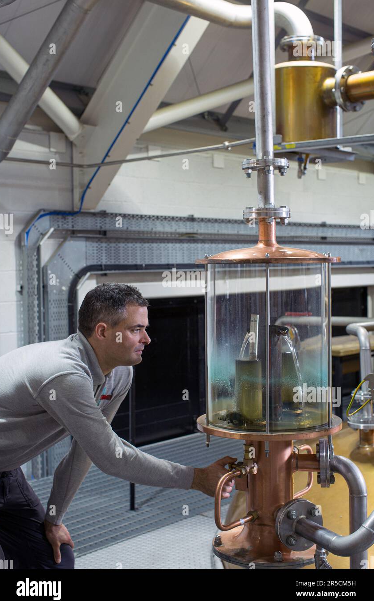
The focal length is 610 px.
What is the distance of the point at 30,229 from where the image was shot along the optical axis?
3.99 meters

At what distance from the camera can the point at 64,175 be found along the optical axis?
420cm

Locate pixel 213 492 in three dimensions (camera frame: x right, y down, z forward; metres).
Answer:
(0.06, 0.46, 1.47)

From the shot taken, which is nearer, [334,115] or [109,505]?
[334,115]

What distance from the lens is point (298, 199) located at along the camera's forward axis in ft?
19.5

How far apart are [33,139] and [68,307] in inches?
45.4

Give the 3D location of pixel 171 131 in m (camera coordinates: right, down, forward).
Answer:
(-0.12, -1.34, 4.83)

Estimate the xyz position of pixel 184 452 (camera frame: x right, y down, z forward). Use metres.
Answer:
(-0.02, 1.18, 4.70)

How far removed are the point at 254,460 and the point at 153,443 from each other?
365 centimetres

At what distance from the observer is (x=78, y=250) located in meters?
4.31

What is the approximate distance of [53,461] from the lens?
4.16 m

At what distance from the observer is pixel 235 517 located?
88.9 inches

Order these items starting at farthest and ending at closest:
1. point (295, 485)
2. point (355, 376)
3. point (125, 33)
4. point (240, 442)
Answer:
1. point (355, 376)
2. point (240, 442)
3. point (125, 33)
4. point (295, 485)

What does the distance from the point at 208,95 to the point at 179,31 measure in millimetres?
810

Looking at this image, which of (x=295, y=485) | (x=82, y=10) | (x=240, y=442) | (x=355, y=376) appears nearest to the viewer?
(x=295, y=485)

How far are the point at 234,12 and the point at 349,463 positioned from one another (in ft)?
7.55

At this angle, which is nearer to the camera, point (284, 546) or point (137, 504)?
point (284, 546)

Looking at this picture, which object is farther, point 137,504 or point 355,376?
point 355,376

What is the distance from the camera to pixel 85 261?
4.36 metres

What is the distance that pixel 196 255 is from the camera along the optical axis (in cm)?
507

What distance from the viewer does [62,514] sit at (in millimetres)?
2169

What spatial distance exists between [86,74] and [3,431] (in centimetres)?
280

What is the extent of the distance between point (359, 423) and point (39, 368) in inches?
50.5
